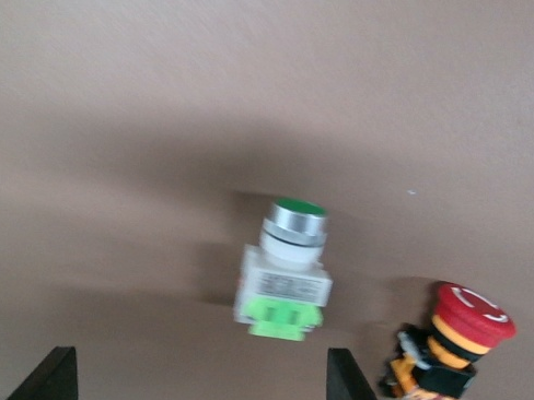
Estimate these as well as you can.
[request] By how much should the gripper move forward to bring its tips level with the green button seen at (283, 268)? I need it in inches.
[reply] Roughly 1.5 in
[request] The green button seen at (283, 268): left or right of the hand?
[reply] Right
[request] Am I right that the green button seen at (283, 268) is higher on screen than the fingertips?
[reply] Yes
